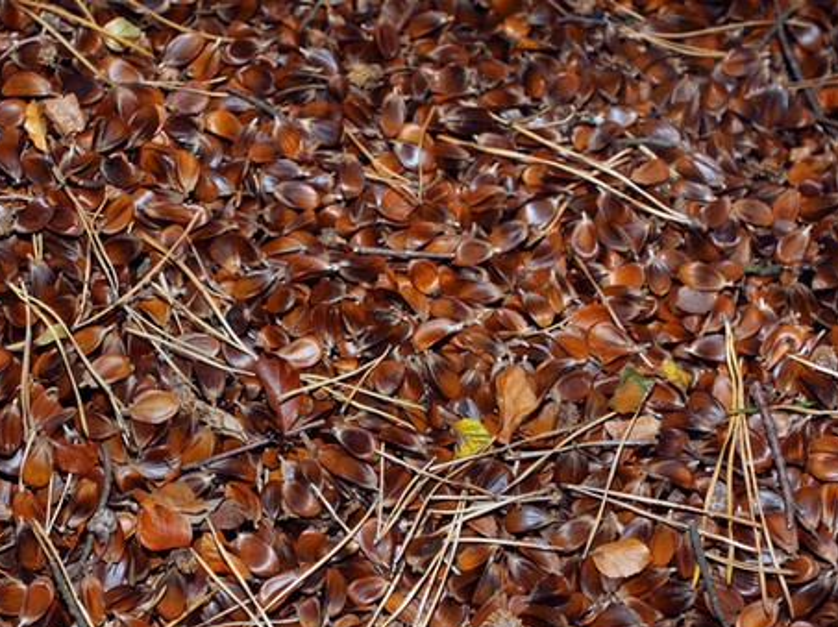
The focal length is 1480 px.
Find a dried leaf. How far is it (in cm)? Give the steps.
Position in the image: (513, 400)
Endpoints: (507, 442), (517, 365)
Apparent size = √((517 - 507)² + (442 - 365)²) = 78 px
Physical size ≈ 2.6 cm
Distance from the camera = focal length × physical size / apparent size = 1480 × 2.6 / 78 = 49.3 cm
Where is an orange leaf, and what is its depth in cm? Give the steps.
Position in the image: (280, 387)
Endpoints: (269, 357), (295, 422)
Apparent size = √((295 - 269)² + (422 - 357)²) = 70 px
Physical size ≈ 2.3 cm
Distance from the camera = focal length × physical size / apparent size = 1480 × 2.3 / 70 = 48.6 cm
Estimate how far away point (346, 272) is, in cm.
50.7
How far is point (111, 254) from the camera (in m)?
0.501
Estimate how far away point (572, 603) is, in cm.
47.6
